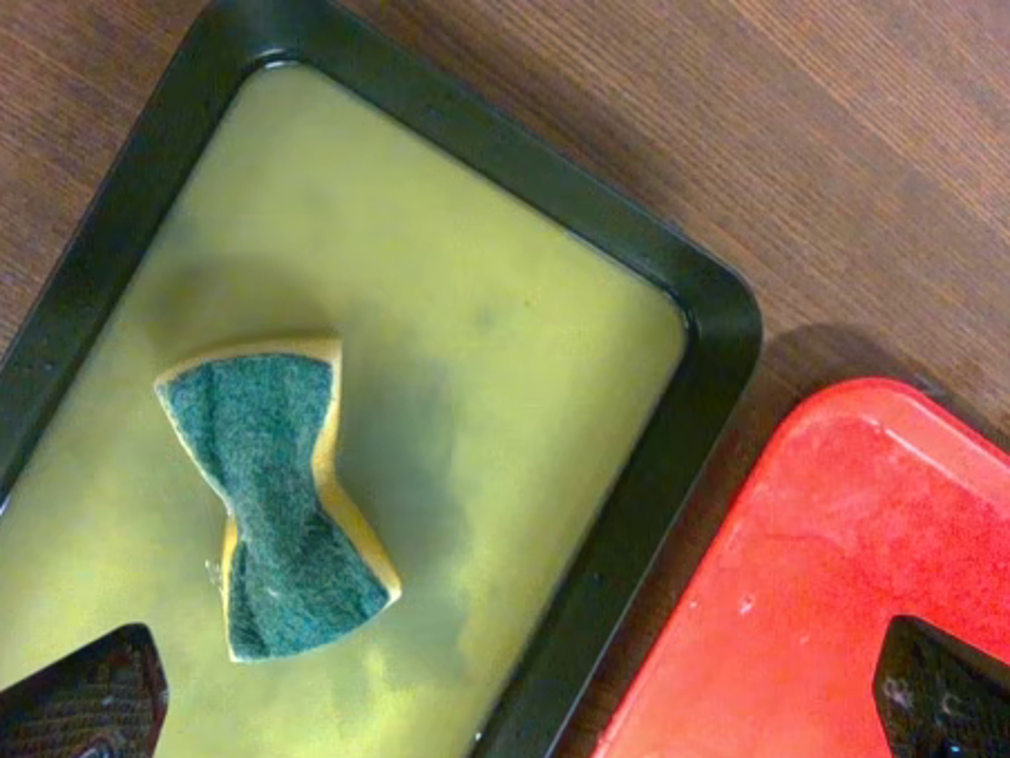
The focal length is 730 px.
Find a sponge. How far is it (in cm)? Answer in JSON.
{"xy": [251, 394], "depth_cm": 20.8}
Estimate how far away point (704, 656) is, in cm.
28.4
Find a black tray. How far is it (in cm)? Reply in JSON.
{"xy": [246, 34], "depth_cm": 21.3}
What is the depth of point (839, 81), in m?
0.281
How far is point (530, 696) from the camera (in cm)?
24.8
